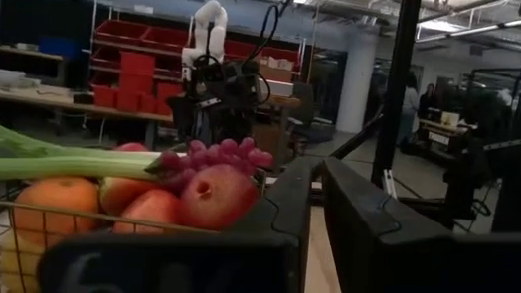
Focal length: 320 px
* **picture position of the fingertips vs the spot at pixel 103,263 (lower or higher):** higher
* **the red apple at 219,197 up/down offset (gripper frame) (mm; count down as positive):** 117
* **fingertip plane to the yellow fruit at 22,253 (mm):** 154
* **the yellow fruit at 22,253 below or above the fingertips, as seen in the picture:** below
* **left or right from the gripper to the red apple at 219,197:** left
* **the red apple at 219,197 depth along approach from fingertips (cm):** 16
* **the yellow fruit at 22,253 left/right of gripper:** left
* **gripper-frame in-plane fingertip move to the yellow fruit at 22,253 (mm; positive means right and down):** (-277, 181)
